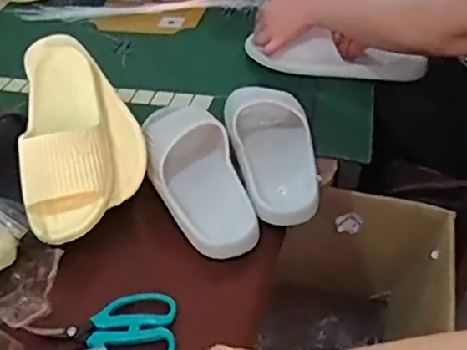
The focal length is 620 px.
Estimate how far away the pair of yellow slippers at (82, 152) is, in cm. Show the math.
Endpoints: (65, 33), (65, 243)
Actual size ≈ 26.2 cm
Size in the image = 243 − 33 = 210 px
Distance = focal length × actual size ÷ size in the image = 620 × 26.2 ÷ 210 = 77.4 cm
